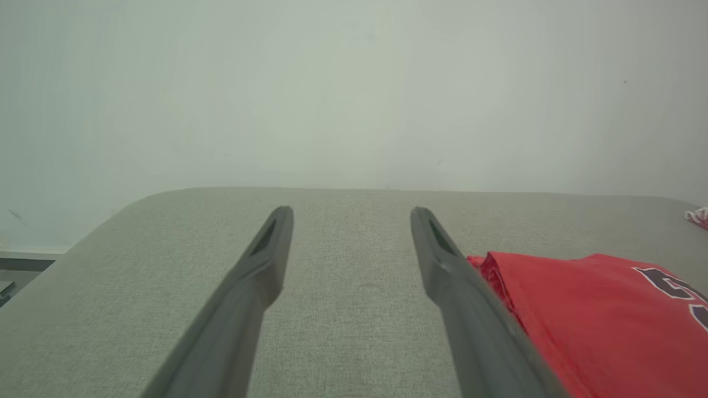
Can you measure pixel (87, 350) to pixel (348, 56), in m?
about 0.579 meters

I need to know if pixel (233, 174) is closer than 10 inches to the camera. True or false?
false

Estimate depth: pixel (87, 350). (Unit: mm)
about 212 millimeters

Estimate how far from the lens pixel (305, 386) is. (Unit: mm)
about 202 millimeters

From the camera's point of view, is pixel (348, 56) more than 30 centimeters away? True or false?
true

